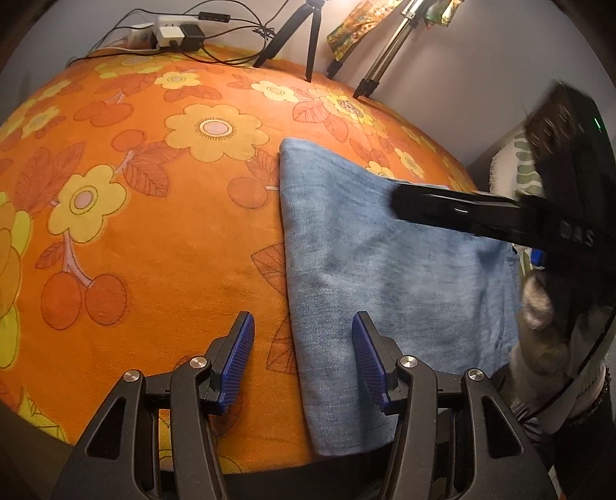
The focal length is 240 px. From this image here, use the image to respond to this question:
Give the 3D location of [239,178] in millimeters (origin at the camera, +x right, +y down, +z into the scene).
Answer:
(-49, -57, 167)

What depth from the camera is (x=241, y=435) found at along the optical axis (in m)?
0.088

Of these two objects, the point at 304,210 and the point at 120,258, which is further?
the point at 304,210

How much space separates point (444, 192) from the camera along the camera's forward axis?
9.5 centimetres

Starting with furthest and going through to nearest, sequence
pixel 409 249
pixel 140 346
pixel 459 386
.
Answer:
pixel 409 249, pixel 140 346, pixel 459 386

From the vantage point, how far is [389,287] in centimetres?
16.2

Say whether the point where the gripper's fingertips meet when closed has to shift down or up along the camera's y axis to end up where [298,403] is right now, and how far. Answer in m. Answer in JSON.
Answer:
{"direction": "down", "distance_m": 0.045}

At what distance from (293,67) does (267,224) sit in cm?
44.1

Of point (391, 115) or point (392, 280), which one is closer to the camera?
point (392, 280)

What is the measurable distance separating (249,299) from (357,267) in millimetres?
73

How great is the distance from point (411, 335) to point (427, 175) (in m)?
0.330

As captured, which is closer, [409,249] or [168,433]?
[168,433]

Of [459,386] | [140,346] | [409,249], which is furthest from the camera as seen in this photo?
[409,249]

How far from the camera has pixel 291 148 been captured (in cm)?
18.5

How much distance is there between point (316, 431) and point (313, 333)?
54mm

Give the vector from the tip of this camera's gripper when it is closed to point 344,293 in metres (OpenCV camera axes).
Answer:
(0.024, -0.012, 0.006)

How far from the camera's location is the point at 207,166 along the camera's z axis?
0.527ft

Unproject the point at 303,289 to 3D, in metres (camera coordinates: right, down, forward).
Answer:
(-0.001, 0.019, 0.132)

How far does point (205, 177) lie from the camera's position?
0.155 meters

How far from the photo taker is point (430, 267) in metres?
0.205

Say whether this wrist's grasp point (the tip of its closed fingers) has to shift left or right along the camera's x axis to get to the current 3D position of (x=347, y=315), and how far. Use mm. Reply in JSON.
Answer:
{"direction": "right", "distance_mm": 25}

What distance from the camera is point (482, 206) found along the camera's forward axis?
0.259 feet

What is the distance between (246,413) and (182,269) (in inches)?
3.28

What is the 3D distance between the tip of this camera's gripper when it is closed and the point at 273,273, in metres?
0.032

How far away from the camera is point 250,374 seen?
10.7cm

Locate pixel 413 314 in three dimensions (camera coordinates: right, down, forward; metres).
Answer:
(0.084, 0.045, 0.164)

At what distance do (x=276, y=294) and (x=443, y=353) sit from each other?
146 mm
